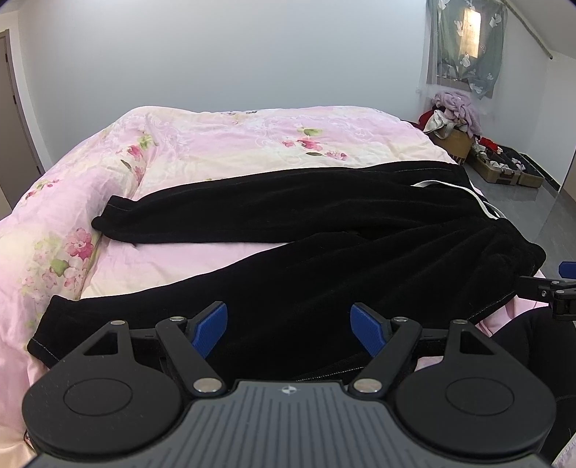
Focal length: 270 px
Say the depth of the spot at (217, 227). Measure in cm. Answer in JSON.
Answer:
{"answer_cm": 51.5}
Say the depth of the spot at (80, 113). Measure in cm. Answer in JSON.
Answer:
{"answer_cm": 180.0}
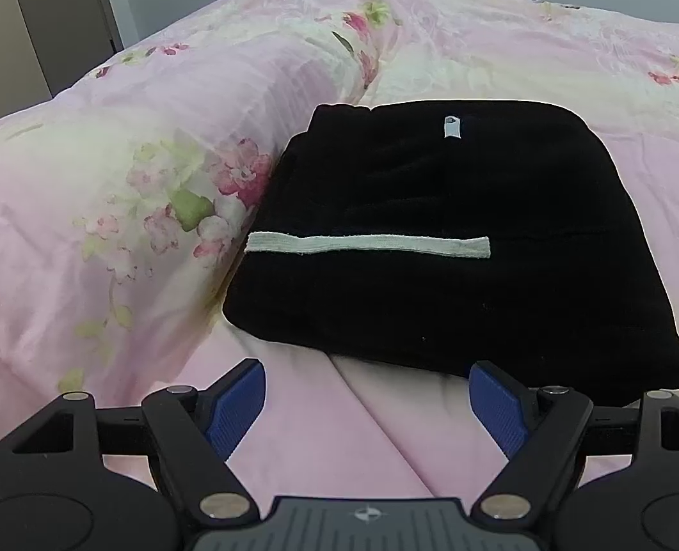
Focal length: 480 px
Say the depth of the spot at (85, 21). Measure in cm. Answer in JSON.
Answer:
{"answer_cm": 250.5}
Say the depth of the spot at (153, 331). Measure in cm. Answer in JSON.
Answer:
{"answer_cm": 31.1}
